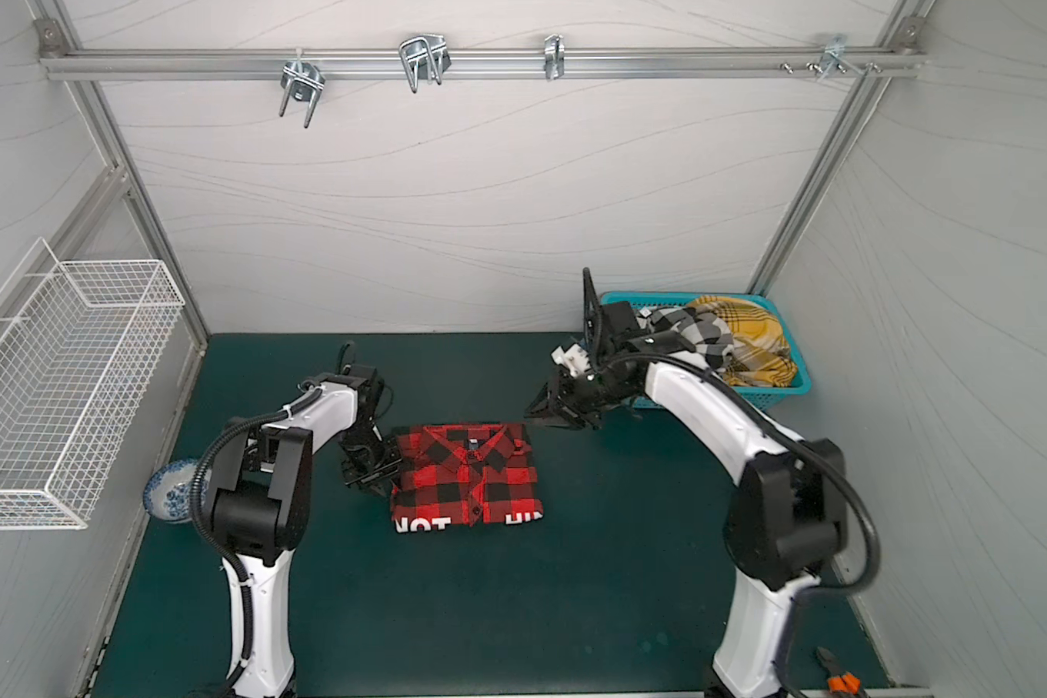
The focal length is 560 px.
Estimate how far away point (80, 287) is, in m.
0.809
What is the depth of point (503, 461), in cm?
99.3
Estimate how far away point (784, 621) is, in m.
0.580
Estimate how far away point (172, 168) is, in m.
0.980
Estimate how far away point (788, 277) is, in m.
1.128
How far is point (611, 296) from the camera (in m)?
1.184
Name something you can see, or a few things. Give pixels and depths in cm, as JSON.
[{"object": "aluminium crossbar rail", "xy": [506, 61], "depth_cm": 81.1}, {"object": "yellow plaid shirt", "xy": [761, 354], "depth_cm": 107.0}, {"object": "metal hook ring", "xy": [555, 68], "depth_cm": 80.5}, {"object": "metal bracket", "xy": [835, 57], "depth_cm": 79.0}, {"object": "white wire basket", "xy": [34, 418], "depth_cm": 70.2}]
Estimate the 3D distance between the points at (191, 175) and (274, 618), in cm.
77.0
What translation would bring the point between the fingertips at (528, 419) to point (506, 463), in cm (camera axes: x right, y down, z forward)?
-2.7, 8.3, 8.9
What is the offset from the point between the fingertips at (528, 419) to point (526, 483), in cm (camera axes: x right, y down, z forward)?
0.4, 11.3, 5.7
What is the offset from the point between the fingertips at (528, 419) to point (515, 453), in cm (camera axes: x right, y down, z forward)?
-0.8, 6.8, 11.1
